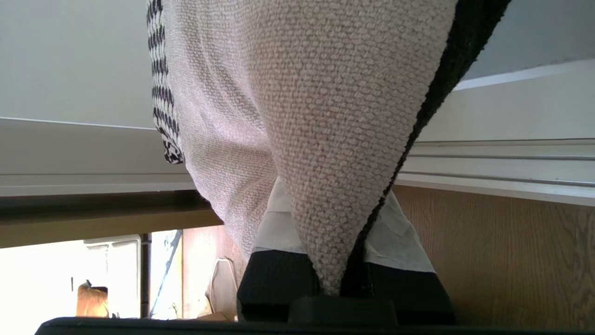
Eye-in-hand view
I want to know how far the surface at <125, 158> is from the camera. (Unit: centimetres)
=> Roughly 55.4 centimetres
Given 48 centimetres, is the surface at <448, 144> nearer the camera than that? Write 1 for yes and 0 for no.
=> 0
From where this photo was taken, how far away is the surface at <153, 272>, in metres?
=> Roughly 2.609 metres
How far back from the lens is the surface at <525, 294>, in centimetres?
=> Roughly 57.1 centimetres
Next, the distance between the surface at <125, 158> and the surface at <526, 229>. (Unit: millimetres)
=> Roughly 770 millimetres
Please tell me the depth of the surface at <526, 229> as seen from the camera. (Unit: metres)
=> Roughly 0.570 metres
